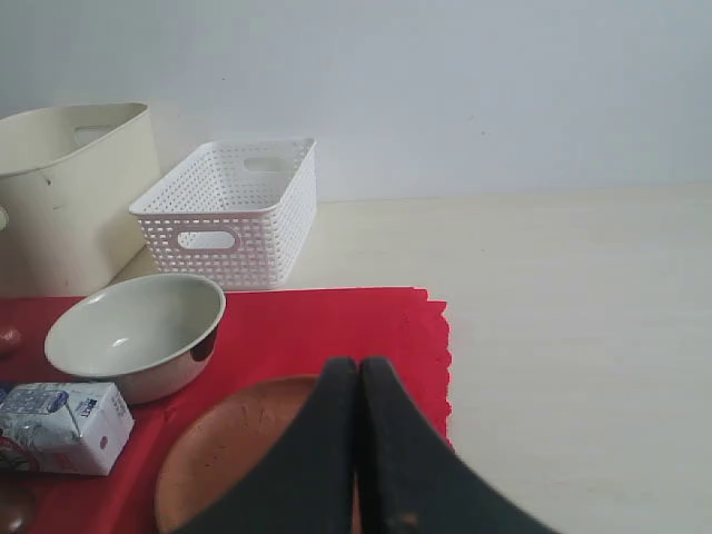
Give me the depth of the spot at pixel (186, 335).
18.0 inches.
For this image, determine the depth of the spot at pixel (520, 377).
16.0 inches.
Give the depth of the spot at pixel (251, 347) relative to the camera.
17.6 inches.
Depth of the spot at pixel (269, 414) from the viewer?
14.7 inches.
